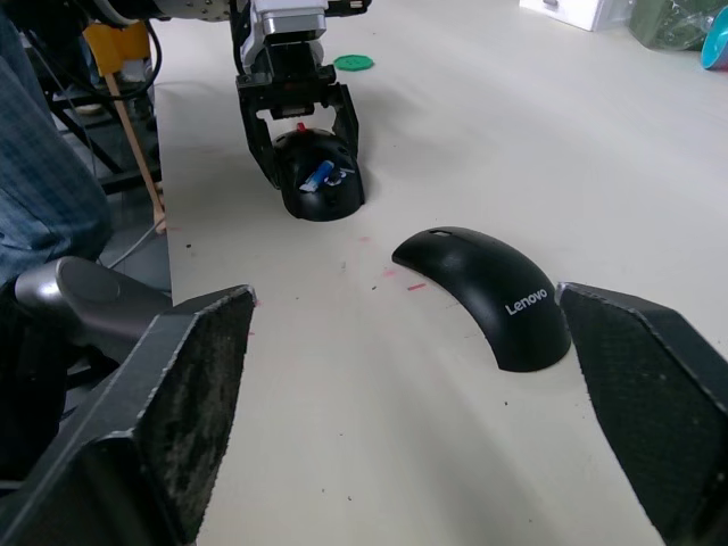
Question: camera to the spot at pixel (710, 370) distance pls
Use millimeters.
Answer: Roughly 62mm

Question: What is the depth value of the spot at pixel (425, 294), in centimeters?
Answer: Roughly 25.5cm

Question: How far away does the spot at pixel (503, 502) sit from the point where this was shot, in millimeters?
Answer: Roughly 172mm

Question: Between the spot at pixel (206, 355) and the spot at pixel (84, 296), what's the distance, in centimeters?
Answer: Roughly 43.2cm

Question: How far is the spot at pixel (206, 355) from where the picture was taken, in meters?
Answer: Roughly 0.073m

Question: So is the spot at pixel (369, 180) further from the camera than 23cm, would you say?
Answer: Yes

